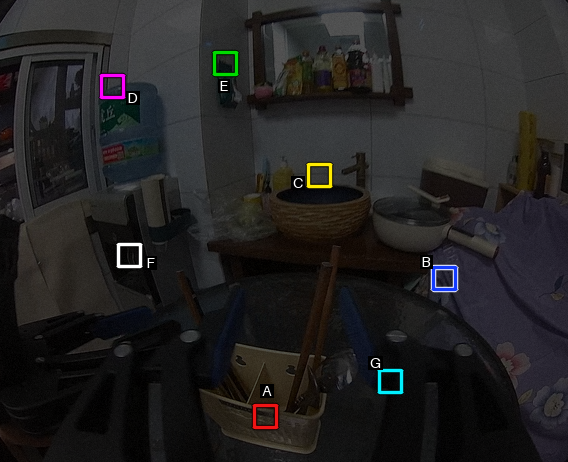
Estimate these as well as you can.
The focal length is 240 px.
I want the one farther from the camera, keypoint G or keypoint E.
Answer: keypoint E
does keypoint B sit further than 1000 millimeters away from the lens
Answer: no
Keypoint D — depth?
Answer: ~764 millimeters
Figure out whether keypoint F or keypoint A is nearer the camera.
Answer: keypoint A
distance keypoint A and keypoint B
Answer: ~668 millimeters
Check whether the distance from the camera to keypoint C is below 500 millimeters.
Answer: no
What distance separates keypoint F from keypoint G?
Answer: ~1004 millimeters
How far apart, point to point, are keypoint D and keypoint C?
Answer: ~1161 millimeters
